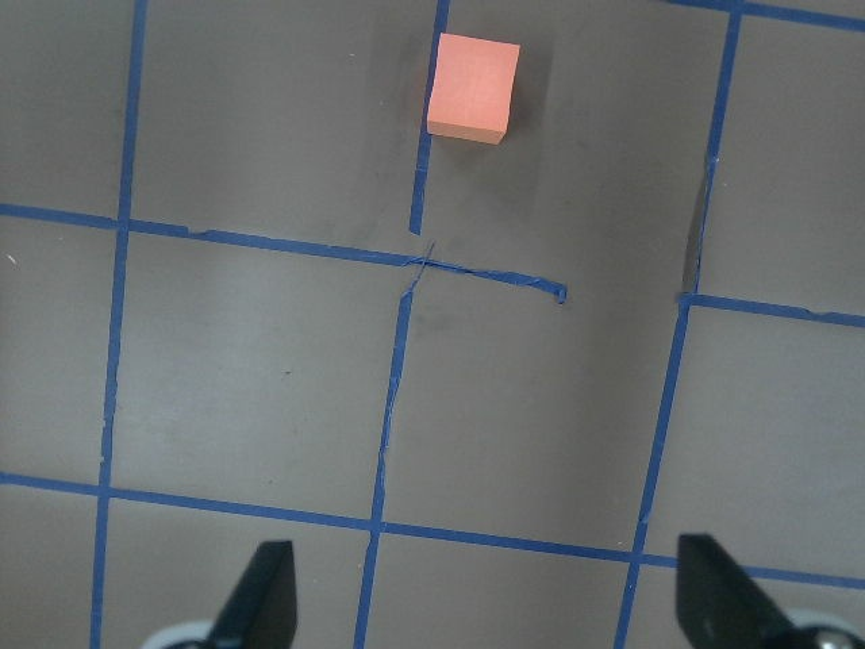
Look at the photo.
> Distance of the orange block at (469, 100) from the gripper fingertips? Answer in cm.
roughly 37.4 centimeters
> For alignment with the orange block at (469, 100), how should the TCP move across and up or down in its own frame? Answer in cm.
1.2 centimeters right; 18.7 centimeters up
